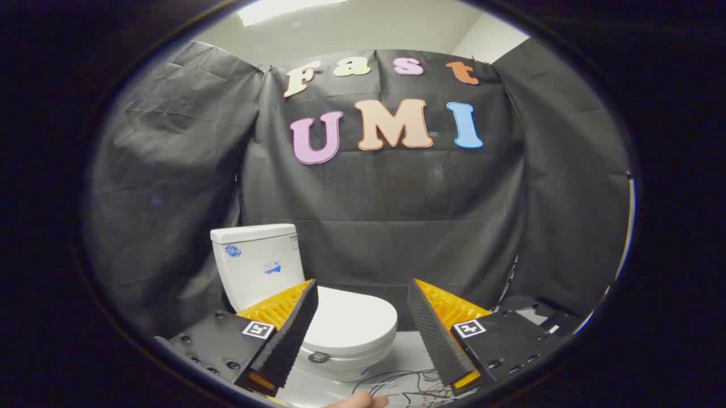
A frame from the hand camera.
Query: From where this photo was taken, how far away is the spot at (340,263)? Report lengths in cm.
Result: 91.9cm
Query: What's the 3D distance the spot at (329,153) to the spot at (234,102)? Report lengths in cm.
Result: 77.4cm
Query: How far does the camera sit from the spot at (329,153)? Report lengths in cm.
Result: 89.2cm
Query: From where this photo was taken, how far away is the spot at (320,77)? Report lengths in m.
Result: 0.846m
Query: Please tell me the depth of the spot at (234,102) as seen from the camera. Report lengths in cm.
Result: 71.1cm
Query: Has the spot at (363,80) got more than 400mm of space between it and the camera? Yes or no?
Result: yes
